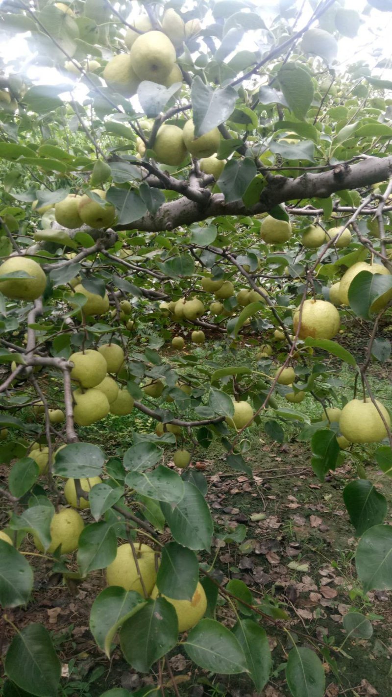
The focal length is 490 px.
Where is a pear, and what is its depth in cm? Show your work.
Location: (152, 56)
Opposite edges: (150, 31), (155, 82)
Span in pixels = sqrt((155 - 150)^2 + (82 - 31)^2) = 51 px
Actual span ≈ 8.1 cm
Depth = focal length * actual span / span in pixels = 490 * 8.1 / 51 = 77.8 cm
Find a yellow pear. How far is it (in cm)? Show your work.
Location: (187, 608)
Opposite edges: (151, 596), (205, 612)
Span in pixels = sqrt((205 - 151)^2 + (612 - 596)^2) = 56 px
Actual span ≈ 8.1 cm
Depth = focal length * actual span / span in pixels = 490 * 8.1 / 56 = 70.9 cm
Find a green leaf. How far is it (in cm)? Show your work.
Location: (149, 634)
Opposite edges: (131, 665), (168, 602)
Span in pixels = sqrt((168 - 131)^2 + (665 - 602)^2) = 73 px
Actual span ≈ 9.1 cm
Depth = focal length * actual span / span in pixels = 490 * 9.1 / 73 = 61.1 cm
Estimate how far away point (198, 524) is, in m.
0.650
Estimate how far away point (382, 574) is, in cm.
62.0
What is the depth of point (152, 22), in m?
0.830
